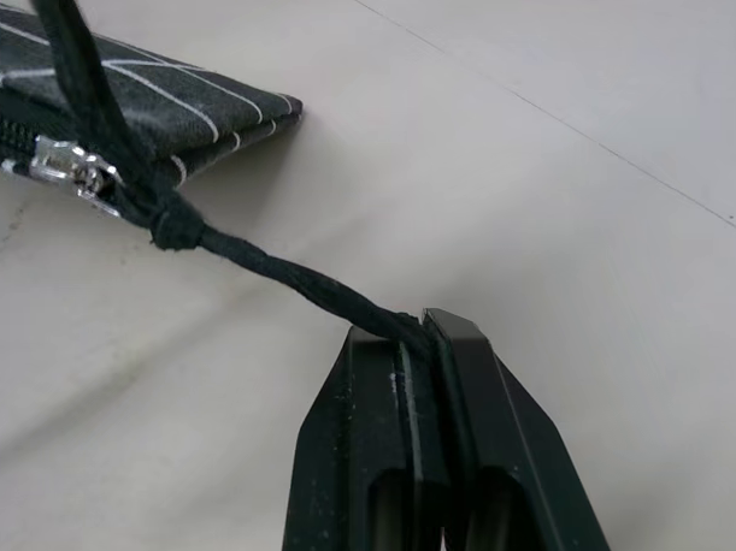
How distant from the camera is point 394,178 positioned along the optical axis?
18.2 centimetres

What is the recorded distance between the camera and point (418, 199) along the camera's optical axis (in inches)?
7.05

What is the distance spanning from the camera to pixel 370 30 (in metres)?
0.217

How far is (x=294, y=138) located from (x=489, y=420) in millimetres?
149

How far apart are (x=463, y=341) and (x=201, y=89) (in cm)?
10.7

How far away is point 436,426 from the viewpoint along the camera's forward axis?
2.46 inches

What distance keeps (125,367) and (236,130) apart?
7.8 centimetres

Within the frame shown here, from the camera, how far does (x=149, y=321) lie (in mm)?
146

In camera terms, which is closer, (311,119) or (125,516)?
(125,516)

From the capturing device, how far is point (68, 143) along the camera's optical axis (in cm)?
7.4

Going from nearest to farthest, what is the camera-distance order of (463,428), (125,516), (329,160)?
(463,428), (125,516), (329,160)

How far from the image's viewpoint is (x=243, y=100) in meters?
0.141

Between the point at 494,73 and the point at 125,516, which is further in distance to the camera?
the point at 494,73

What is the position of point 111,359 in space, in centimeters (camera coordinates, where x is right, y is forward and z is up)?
(-7.8, 14.2, -2.5)

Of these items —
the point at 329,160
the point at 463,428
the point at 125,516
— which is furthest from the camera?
the point at 329,160

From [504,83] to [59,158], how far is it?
190mm

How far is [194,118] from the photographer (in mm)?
112

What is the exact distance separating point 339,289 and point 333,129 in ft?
0.436

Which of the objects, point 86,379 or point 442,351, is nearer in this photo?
point 442,351

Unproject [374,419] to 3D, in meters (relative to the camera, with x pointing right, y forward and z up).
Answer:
(0.001, 0.060, -0.018)

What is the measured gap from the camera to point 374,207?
0.175 meters

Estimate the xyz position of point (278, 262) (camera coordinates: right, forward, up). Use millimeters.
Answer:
(-13, 68, 2)
